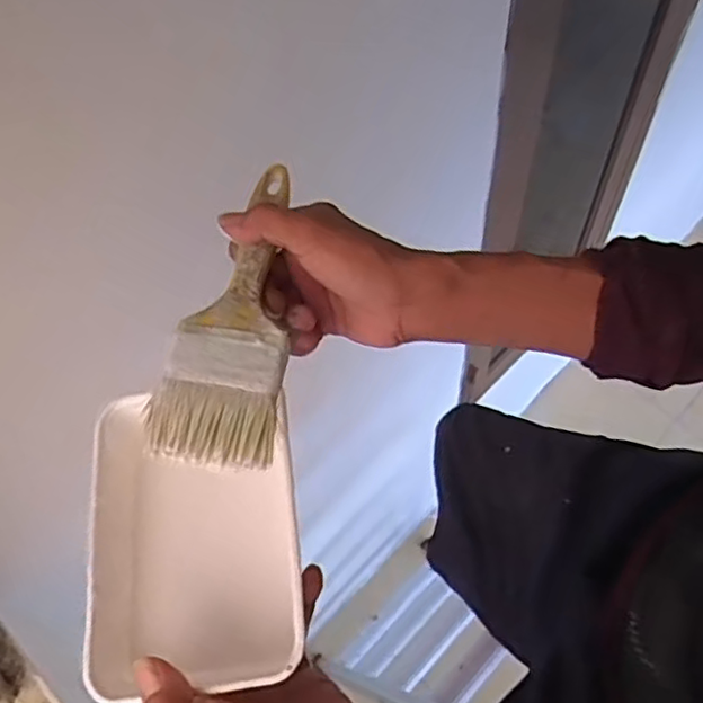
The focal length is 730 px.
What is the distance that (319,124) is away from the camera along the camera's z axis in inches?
44.59

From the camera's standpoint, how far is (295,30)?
1.00 metres

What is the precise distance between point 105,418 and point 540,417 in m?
0.84

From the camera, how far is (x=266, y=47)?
1.02m

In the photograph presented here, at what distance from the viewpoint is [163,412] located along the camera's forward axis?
1.225 feet

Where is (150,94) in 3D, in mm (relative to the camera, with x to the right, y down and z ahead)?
(-276, -354, 1006)

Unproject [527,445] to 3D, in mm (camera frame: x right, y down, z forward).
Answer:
(185, 98, 762)

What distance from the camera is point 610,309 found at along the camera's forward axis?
1.365 ft

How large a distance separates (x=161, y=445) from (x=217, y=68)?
804 millimetres

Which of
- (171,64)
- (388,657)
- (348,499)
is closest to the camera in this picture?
(171,64)

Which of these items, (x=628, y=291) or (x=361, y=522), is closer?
(x=628, y=291)

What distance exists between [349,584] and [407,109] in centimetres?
167.6

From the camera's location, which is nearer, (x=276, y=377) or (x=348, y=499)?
(x=276, y=377)

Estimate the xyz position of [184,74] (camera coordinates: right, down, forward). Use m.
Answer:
(-0.234, -0.387, 1.022)

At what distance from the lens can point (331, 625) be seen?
7.676ft

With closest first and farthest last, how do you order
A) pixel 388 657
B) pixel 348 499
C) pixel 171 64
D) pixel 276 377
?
1. pixel 276 377
2. pixel 171 64
3. pixel 388 657
4. pixel 348 499

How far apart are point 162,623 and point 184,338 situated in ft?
0.52

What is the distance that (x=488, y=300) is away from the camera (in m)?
0.41

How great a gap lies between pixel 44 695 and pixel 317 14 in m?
0.88

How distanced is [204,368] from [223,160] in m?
0.83

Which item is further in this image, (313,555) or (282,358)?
(313,555)

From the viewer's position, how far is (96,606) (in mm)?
395

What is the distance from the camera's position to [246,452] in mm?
367
